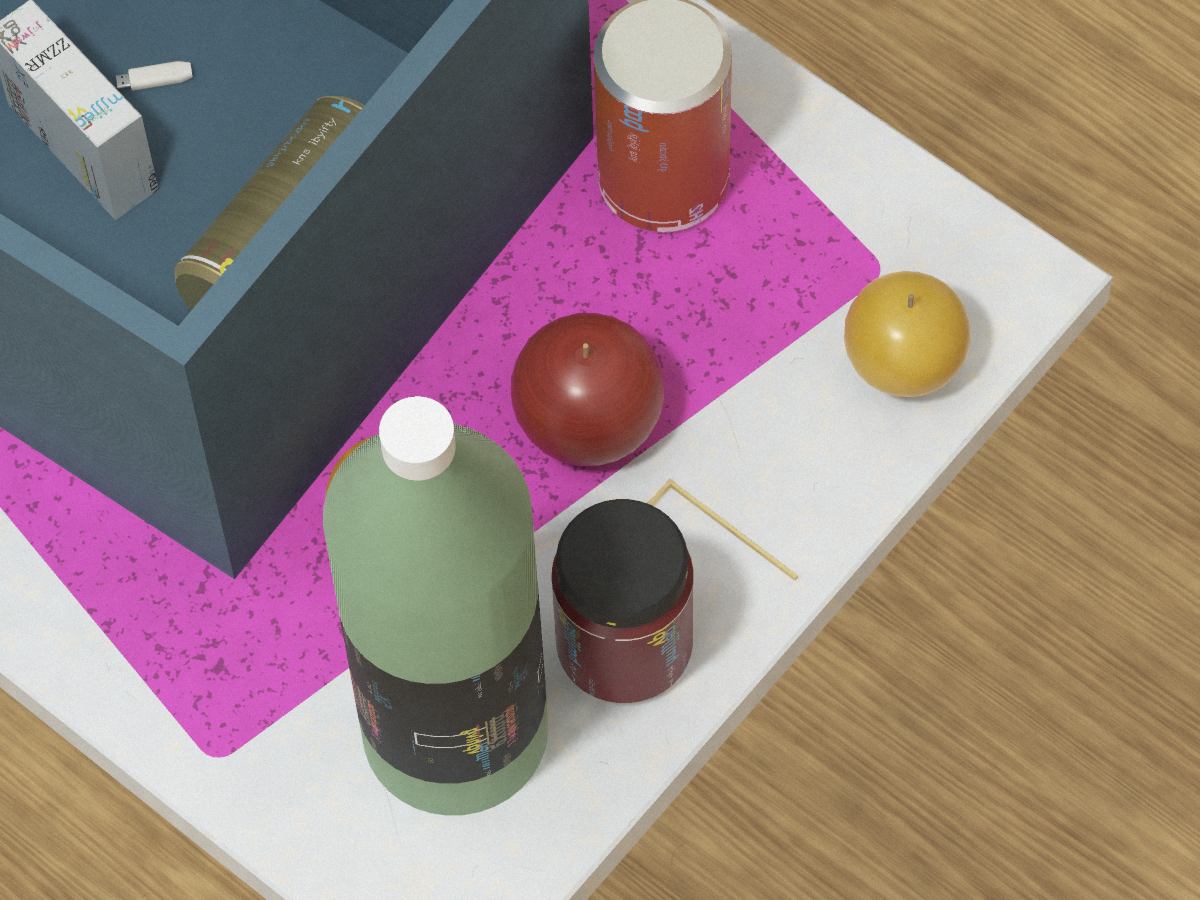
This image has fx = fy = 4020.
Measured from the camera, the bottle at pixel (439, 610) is 1.67 m away.
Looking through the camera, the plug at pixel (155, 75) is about 2.05 m away.
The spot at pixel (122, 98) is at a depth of 1.97 m.
